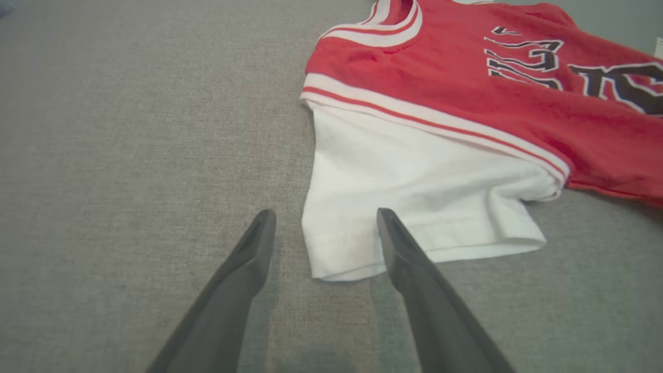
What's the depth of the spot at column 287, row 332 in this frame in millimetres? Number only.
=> 101
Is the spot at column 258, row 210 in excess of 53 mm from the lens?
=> Yes.
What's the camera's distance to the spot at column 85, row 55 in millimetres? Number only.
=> 182
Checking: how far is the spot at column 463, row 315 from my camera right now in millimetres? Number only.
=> 59
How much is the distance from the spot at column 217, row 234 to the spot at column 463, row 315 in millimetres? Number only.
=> 101
